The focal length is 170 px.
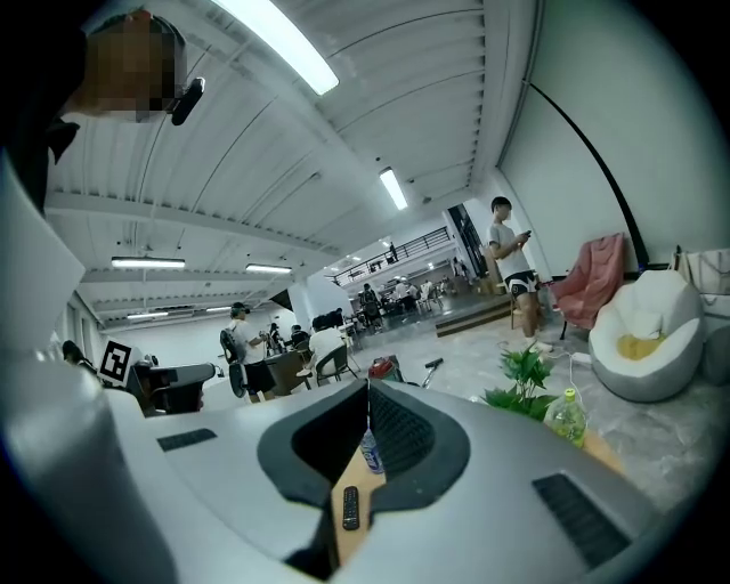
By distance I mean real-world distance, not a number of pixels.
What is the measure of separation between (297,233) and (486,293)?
15.914 feet

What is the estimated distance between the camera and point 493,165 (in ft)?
6.931

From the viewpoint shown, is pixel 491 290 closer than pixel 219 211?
No

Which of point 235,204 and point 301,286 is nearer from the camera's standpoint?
point 235,204

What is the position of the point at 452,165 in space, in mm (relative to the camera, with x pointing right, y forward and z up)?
(1483, 2428, 2236)

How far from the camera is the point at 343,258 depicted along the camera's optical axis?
4.778m

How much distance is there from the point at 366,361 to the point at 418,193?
11.590 feet

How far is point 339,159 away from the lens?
1.792 meters

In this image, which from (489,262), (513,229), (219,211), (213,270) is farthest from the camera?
(489,262)

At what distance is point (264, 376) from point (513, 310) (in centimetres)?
365.9

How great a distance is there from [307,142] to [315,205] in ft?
3.798

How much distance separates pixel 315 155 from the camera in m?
1.625

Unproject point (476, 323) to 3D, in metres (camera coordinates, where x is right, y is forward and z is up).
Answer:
(2.061, 2.930, -0.566)

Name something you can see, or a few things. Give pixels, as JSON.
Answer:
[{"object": "bottle", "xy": [373, 451]}, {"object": "black remote", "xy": [350, 508]}]

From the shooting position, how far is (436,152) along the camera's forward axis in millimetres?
2057

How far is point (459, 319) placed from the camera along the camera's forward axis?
3281 mm

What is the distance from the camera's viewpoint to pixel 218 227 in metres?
1.832

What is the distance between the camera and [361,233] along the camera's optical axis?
13.229 feet
